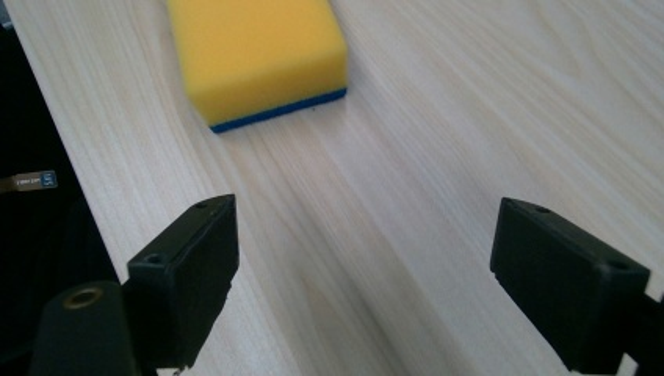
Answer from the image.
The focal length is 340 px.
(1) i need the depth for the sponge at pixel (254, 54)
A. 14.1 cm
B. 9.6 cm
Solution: A
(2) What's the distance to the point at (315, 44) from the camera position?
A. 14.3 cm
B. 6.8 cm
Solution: A
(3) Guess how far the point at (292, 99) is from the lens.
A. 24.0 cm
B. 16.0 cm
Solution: B
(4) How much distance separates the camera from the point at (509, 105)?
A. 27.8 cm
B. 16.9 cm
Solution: B
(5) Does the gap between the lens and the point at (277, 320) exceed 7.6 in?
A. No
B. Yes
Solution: A
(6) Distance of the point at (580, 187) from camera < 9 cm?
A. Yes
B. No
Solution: B
